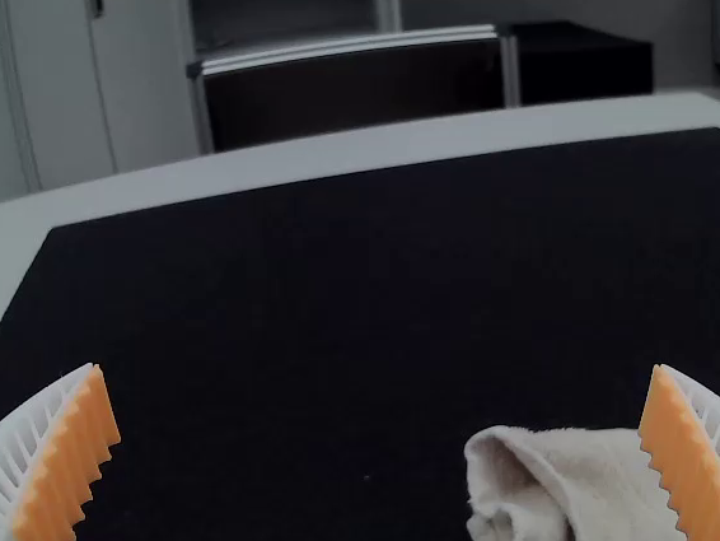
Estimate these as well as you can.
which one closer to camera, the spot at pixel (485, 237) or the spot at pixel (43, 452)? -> spot at pixel (43, 452)
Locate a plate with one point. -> No plate in view
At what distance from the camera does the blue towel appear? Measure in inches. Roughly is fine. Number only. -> Not in this picture
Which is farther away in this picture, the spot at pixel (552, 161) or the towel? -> spot at pixel (552, 161)
